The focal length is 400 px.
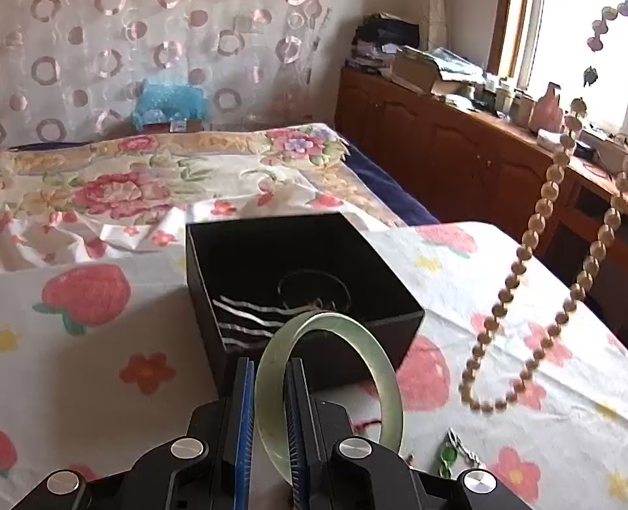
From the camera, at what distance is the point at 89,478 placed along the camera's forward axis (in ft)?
0.547

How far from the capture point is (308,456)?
79 mm

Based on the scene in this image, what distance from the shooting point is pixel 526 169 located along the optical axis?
51.15 inches

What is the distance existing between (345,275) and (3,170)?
1199 mm

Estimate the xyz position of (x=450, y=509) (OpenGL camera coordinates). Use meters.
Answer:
(0.029, -0.050, -0.066)

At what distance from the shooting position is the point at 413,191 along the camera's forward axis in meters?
1.866

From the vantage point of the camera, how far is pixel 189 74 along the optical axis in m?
1.862

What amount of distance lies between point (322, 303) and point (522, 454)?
0.189 metres

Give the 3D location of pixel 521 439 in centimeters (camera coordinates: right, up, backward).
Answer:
(15.0, -12.6, -23.5)

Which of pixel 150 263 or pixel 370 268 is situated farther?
pixel 150 263

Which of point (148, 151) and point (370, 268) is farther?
point (148, 151)

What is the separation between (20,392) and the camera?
195 mm

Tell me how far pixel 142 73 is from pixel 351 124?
1175mm

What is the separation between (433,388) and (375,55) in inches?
83.65

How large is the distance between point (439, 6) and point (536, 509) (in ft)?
7.453

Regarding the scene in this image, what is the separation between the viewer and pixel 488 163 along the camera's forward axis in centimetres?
145.0

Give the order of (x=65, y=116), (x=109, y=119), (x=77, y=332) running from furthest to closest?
(x=109, y=119)
(x=65, y=116)
(x=77, y=332)

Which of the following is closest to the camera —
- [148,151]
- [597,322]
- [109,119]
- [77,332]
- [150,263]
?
[77,332]

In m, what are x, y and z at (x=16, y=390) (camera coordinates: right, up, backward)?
(-0.190, -0.087, -0.196)

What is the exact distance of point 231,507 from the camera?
0.064 meters

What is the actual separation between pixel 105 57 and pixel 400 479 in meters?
2.087

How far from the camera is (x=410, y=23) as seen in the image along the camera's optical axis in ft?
6.385

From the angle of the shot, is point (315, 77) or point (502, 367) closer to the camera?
point (502, 367)
